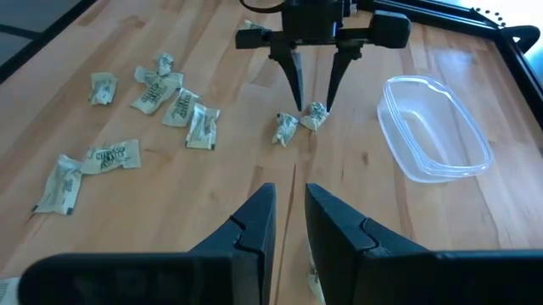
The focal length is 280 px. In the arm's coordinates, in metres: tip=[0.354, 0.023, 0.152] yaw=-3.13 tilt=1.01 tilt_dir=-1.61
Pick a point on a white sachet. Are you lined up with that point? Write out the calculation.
White sachet: pixel (114, 157)
Spot straight below the gripper: (265, 284)
Error right in the picture ≈ -0.160 m
Error up in the picture ≈ 0.115 m
Picture right, in the arm's axes = (cos(yaw), sin(yaw)) = (cos(-3.13), sin(-3.13)) = (-1.000, -0.012)
Picture up, in the arm's axes = (-sin(yaw), cos(yaw)) = (0.012, -1.000)
Move = error right · picture right + error up · picture up = -0.160 · (-1.000, -0.012) + 0.115 · (0.012, -1.000) = (0.161, -0.113) m
Target = tip + move = (0.354, 0.023) + (0.161, -0.113) = (0.515, -0.090) m
Length of the move = √(0.161² + (-0.113)²) = 0.197 m
Lined up (within 0.02 m)? 0.197 ≥ 0.02, so no
